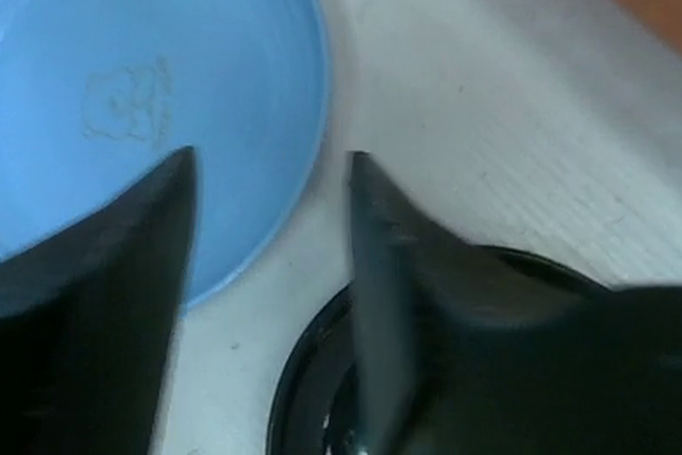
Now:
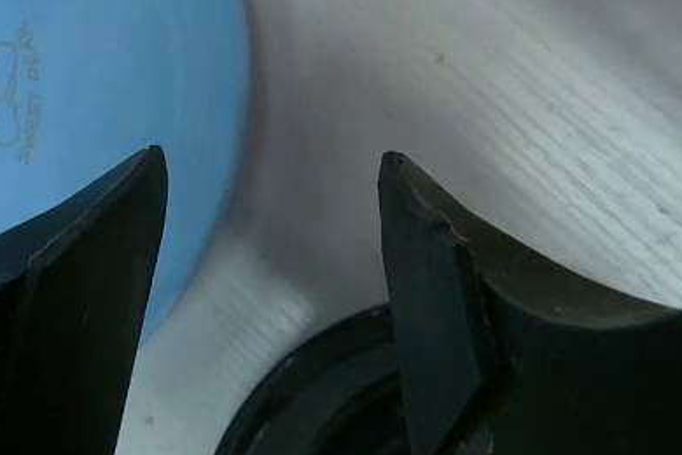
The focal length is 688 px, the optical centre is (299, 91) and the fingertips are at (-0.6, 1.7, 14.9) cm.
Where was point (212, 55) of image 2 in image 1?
[301, 80]
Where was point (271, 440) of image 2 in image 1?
[318, 368]
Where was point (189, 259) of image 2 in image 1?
[274, 225]
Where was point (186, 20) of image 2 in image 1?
[283, 56]
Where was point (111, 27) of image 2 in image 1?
[226, 59]
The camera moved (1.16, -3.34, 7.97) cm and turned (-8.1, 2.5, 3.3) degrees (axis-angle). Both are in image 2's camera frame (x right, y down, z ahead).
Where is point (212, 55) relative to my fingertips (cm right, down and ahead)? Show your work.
Same point in image 1: (301, 80)
Lens distortion: small
Corrected for the turn = (301, 80) rotated by (8.1, -2.5, -3.3) degrees = (267, -17)
Parallax in y = -17 − 55 = -72 px
Pixels from centre = -17 − 91 = -108 px
Depth = (focal length × move down − pixels from centre × move ahead) ÷ parallax = (688 × (-3.34) − (-108) × 7.97) ÷ (-72) = (-2297.92 − (-860.76)) ÷ (-72) = -1437.16 ÷ (-72) = 20.0 cm
Right of the camera = (x − centre x) × depth ÷ focal length = (212 − 299) × 20.0 ÷ 688 = -2.5 cm
Down from the camera = (y − centre y) × depth ÷ focal length = (55 − 91) × 20.0 ÷ 688 = -1.0 cm
From the fingertips = (right, down, depth) − fingertips = (-2.5, -1.0, 20.0) − (-0.6, 1.7, 14.9) = (-1.9, -2.7, 5.1) cm
Is that point where the fingertips would close? no
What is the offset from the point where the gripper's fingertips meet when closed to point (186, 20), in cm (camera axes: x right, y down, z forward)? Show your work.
Same point in image 1: (283, 56)
Lens distortion: small
Corrected for the turn = (283, 56) rotated by (8.1, -2.5, -3.3) degrees = (247, -41)
Parallax in x = 247 − 186 = 61 px
Pixels from centre = 247 − 299 = -52 px
Depth = (focal length × move right − pixels from centre × move ahead) ÷ parallax = (688 × 1.16 − (-52) × 7.97) ÷ 61 = (798.08 − (-414.44)) ÷ 61 = 1212.52 ÷ 61 = 19.9 cm
Right of the camera = (x − centre x) × depth ÷ focal length = (186 − 299) × 19.9 ÷ 688 = -3.3 cm
Down from the camera = (y − centre y) × depth ÷ focal length = (20 − 91) × 19.9 ÷ 688 = -2.1 cm
From the fingertips = (right, down, depth) − fingertips = (-3.3, -2.1, 19.9) − (-0.6, 1.7, 14.9) = (-2.7, -3.8, 5.0) cm
Is that point where the fingertips would close? no
